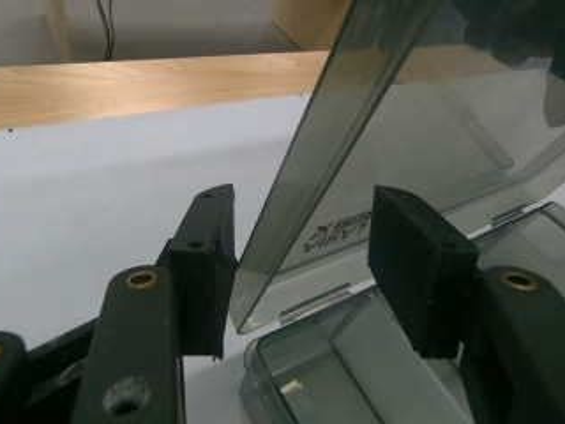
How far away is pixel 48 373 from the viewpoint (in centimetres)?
6.4

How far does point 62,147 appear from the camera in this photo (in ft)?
0.676

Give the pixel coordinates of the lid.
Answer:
[384, 133]

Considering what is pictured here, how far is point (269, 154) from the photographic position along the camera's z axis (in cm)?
24.8

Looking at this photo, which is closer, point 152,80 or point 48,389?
point 48,389

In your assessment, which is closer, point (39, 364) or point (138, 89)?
point (39, 364)

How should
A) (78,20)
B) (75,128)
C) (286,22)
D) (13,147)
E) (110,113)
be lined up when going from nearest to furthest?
(13,147)
(75,128)
(110,113)
(78,20)
(286,22)

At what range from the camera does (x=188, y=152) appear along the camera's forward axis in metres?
0.230

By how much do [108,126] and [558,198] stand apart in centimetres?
33.0

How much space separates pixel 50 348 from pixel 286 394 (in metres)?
0.106

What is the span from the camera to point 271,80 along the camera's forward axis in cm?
35.9

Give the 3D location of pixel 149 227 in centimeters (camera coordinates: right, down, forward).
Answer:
(-6.6, 0.7, 18.7)

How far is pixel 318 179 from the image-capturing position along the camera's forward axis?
0.290 ft

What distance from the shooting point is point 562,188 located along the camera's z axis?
31.6 centimetres

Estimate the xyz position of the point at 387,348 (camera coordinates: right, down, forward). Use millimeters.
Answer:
(37, 49, 139)

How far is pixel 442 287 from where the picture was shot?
0.073 meters

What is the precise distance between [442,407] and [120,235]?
14.8cm
